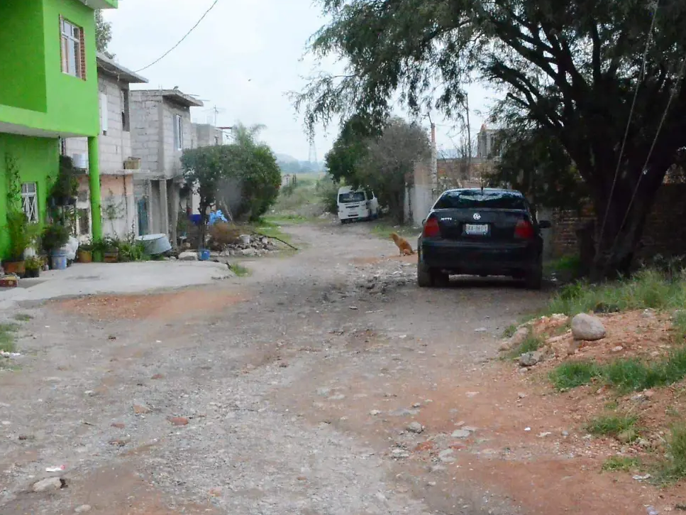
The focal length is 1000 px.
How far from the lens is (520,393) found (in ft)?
26.7

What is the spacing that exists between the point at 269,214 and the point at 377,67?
4813 cm

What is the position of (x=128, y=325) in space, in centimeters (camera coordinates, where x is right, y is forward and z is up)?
(-273, 1255, -87)

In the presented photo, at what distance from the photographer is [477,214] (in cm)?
1507

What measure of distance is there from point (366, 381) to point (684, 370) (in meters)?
2.72

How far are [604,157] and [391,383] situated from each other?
29.9 feet

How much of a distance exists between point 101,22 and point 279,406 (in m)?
34.8

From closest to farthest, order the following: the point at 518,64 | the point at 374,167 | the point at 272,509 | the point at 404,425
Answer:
1. the point at 272,509
2. the point at 404,425
3. the point at 518,64
4. the point at 374,167

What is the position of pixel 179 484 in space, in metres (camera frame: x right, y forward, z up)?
(-1.00, 6.05, -1.40)

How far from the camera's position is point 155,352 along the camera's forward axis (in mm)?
10693

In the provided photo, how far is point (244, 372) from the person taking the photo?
31.5 feet

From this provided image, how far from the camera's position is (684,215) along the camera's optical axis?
63.6ft

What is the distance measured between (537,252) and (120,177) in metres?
16.1

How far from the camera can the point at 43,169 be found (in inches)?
820

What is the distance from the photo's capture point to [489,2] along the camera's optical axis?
45.3 feet

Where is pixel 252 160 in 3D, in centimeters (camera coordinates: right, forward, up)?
(-345, 3773, 368)

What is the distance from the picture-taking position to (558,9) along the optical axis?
13784 mm

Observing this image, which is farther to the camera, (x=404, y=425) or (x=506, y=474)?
(x=404, y=425)

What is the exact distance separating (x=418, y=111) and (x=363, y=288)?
10.1ft

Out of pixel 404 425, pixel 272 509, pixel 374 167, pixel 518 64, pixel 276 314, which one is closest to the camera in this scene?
pixel 272 509

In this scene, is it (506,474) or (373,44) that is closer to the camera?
(506,474)

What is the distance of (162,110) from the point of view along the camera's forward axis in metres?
32.8
